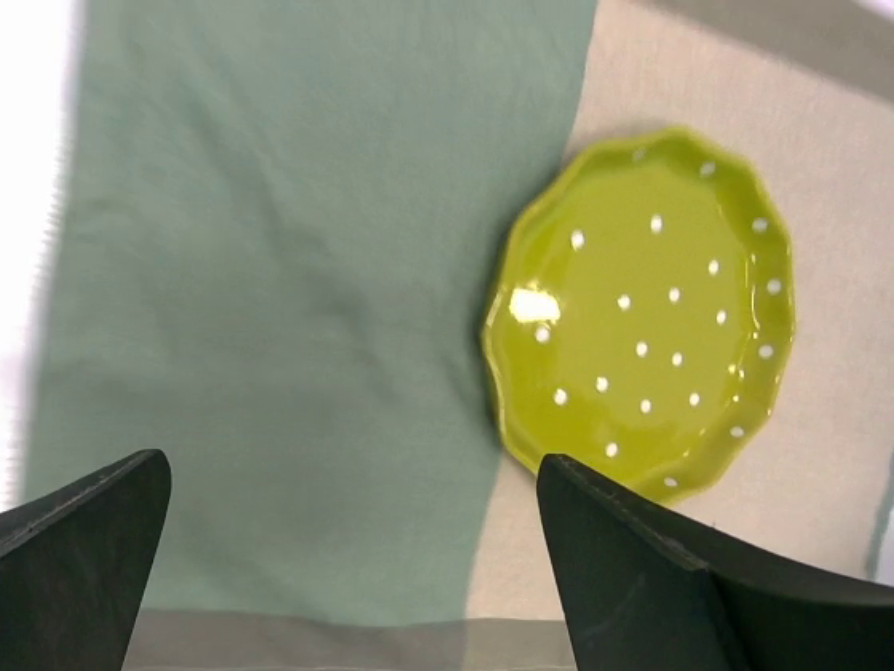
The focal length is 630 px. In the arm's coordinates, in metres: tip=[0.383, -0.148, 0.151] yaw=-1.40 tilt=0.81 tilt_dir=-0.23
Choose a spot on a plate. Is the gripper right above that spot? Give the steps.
Plate: at (640, 328)
Spot straight below the gripper: (250, 391)
Gap right in the image ≈ 0.201 m
Gap up in the image ≈ 0.025 m
Image right, in the arm's axes = (cos(yaw), sin(yaw)) = (cos(-1.40), sin(-1.40)) = (0.170, -0.985)
Image up, in the arm's axes = (-sin(yaw), cos(yaw)) = (0.985, 0.170)
Move = gap right × image right + gap up × image up = 0.201 × (0.170, -0.985) + 0.025 × (0.985, 0.170) = (0.059, -0.194) m
Target = tip + move = (0.383, -0.148) + (0.059, -0.194) = (0.442, -0.342) m
Length of the move = √(0.059² + (-0.194)²) = 0.203 m
Lined up (within 0.02 m)? 0.203 ≥ 0.02, so no
